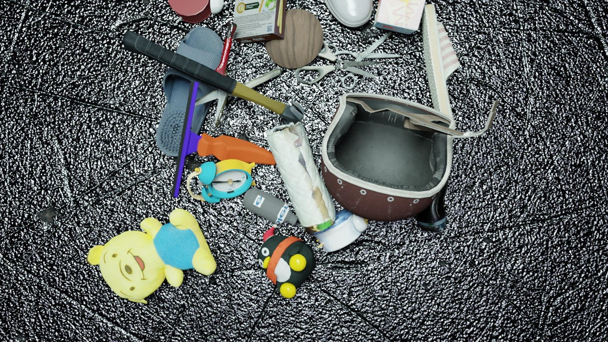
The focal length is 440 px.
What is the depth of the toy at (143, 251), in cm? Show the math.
Opposite edges: (104, 279), (203, 234)
Physical size across the line of sight ≈ 20.9 cm
Apparent size = sqrt((203 - 104)^2 + (279 - 234)^2) = 109 px
Depth = focal length * physical size / apparent size = 440 * 20.9 / 109 = 84.4 cm
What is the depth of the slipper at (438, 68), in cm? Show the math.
Opposite edges: (433, 5), (450, 117)
Physical size across the line of sight ≈ 21.2 cm
Apparent size = sqrt((450 - 433)^2 + (117 - 5)^2) = 113 px
Depth = focal length * physical size / apparent size = 440 * 21.2 / 113 = 82.5 cm
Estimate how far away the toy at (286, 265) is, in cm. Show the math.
Opposite edges: (263, 235), (311, 272)
Physical size across the line of sight ≈ 11.4 cm
Apparent size = sqrt((311 - 263)^2 + (272 - 235)^2) = 61 px
Depth = focal length * physical size / apparent size = 440 * 11.4 / 61 = 82.2 cm
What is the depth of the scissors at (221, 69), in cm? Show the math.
Opposite edges: (272, 70), (217, 126)
Physical size across the line of sight ≈ 15.1 cm
Apparent size = sqrt((272 - 217)^2 + (126 - 70)^2) = 78 px
Depth = focal length * physical size / apparent size = 440 * 15.1 / 78 = 85.2 cm
